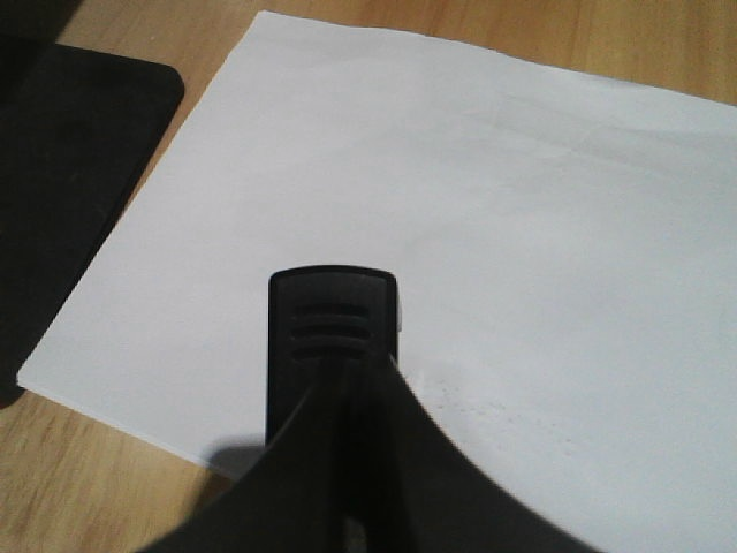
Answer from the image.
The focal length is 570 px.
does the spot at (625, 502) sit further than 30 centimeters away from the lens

no

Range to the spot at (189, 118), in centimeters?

I'd estimate 28.5 centimeters.

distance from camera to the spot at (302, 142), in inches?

The depth is 10.7 inches.

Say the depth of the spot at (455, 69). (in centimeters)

I'd say 28.6 centimeters.

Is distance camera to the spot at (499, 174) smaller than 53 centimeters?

yes

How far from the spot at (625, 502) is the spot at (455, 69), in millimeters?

About 205 millimeters.

